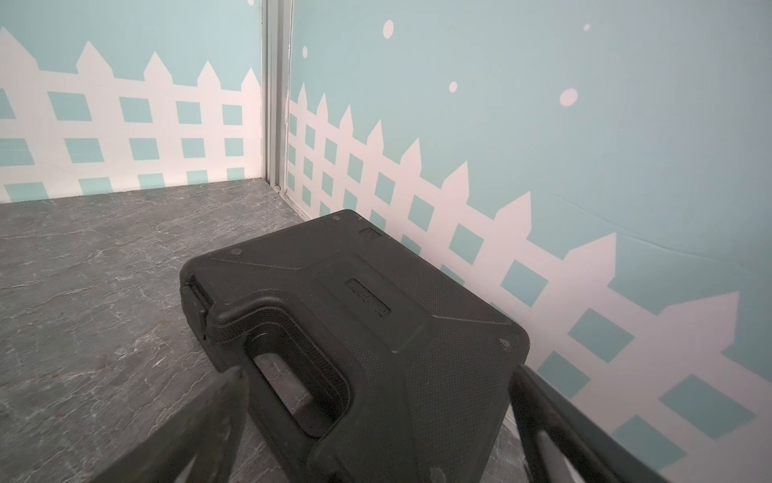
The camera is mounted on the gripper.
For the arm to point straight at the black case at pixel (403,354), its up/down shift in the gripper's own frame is 60 millimeters down.
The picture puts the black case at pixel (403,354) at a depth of 180 millimeters.
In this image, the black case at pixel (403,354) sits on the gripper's right.
